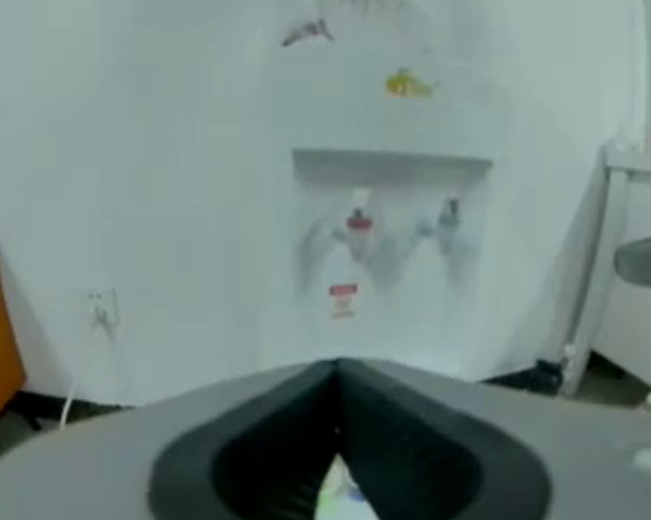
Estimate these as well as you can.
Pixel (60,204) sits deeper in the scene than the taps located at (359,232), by 190 millimeters.
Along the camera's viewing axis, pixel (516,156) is 692 millimeters out.
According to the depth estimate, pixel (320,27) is 323 millimeters from the camera.
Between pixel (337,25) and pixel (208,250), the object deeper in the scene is pixel (208,250).
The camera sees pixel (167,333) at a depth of 661 millimeters.
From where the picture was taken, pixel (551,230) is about 768 millimeters away.
